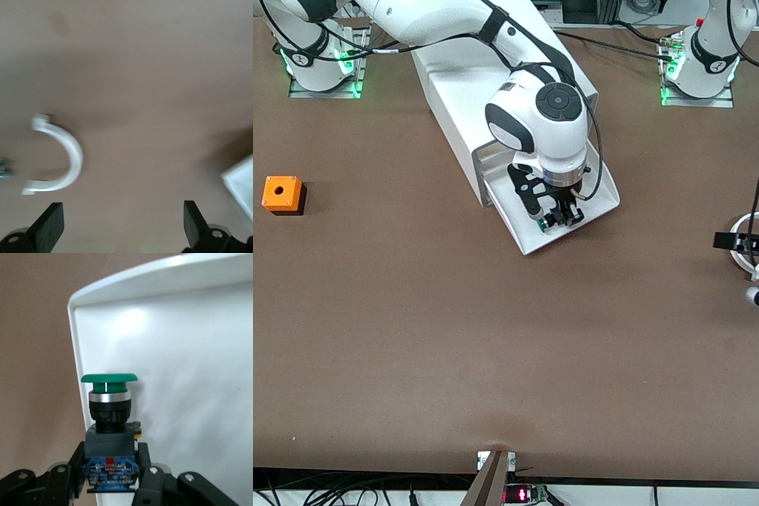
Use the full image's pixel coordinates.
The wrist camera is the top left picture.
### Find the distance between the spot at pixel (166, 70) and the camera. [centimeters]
37.5 centimeters

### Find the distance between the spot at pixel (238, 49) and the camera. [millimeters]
363 millimeters

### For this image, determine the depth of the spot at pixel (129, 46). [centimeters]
35.3 centimeters

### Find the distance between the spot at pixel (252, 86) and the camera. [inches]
15.5 inches

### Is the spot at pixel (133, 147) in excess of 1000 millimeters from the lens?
no

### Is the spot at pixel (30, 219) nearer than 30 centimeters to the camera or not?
no

